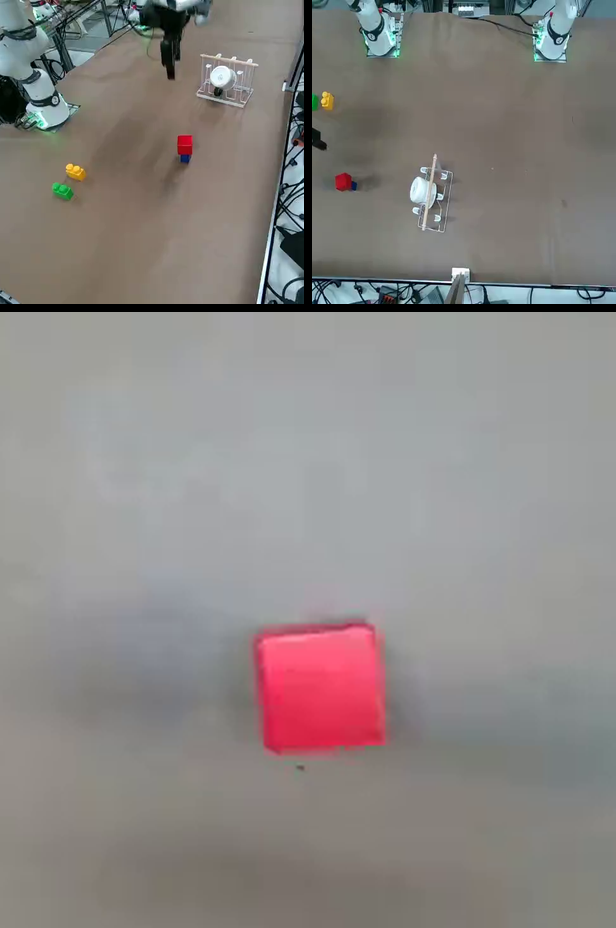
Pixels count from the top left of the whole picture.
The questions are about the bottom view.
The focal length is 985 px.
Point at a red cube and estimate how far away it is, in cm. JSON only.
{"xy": [320, 685], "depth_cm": 39.2}
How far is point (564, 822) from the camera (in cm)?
50.3
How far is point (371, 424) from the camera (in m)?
0.483
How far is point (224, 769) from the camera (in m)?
0.512
